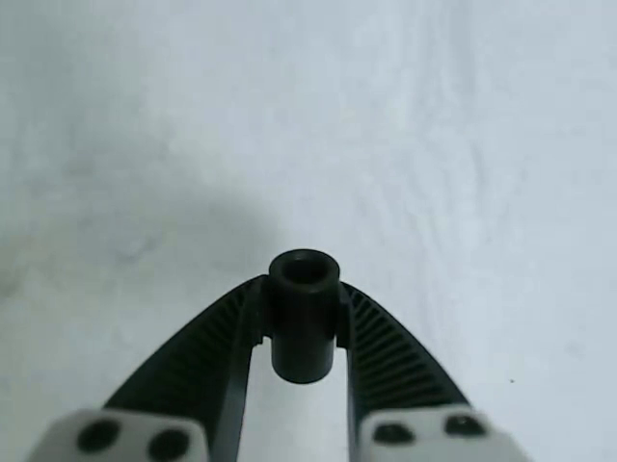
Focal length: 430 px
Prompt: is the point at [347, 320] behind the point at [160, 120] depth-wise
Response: no

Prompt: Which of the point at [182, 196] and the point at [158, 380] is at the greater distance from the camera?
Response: the point at [182, 196]

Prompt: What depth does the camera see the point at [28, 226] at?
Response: 6in

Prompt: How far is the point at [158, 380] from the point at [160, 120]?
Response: 4in

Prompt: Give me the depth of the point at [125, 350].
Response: 7in

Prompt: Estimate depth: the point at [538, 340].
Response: 6in

